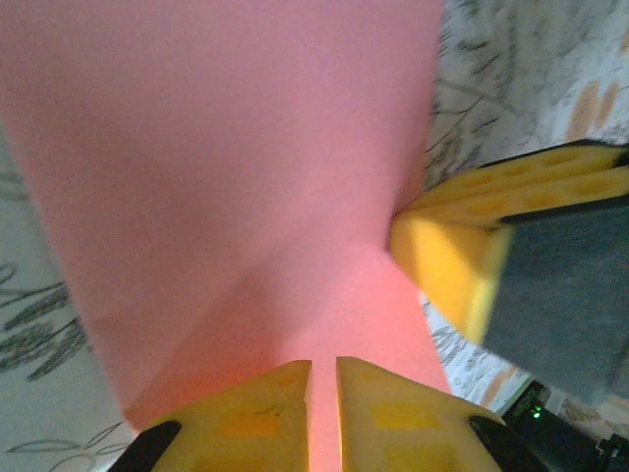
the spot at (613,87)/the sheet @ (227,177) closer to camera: sheet @ (227,177)
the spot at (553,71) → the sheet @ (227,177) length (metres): 0.157
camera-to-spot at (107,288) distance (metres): 0.067
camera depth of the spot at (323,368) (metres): 0.123
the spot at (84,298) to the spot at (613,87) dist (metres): 0.286
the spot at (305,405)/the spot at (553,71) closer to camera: spot at (305,405)
